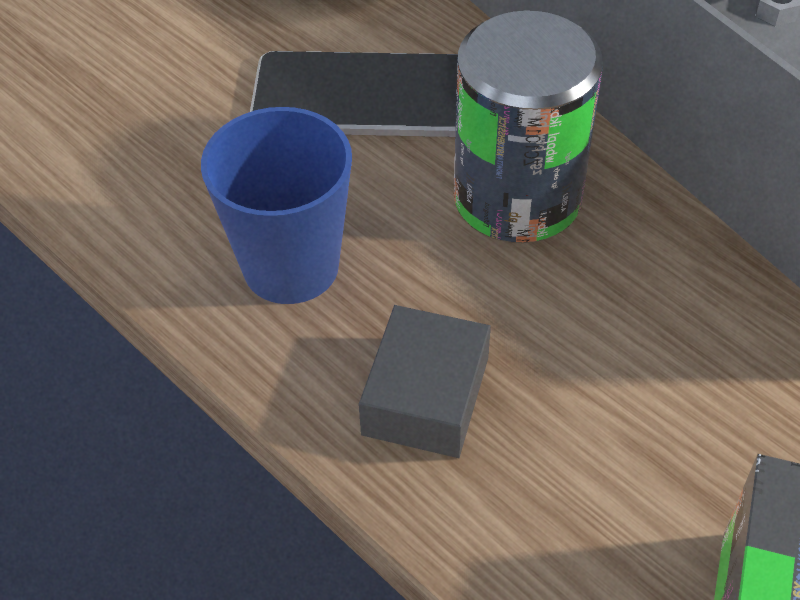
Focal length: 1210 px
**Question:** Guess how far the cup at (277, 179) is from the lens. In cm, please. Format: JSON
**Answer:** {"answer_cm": 66}

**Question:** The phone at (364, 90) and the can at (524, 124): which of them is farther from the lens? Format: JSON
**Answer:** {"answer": "phone"}

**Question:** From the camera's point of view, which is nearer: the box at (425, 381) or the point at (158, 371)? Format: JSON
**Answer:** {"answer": "box at (425, 381)"}

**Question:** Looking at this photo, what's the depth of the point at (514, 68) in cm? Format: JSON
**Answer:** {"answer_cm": 61}

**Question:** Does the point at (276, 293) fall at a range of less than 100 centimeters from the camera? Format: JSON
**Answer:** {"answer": true}

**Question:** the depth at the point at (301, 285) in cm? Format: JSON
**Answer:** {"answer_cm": 64}

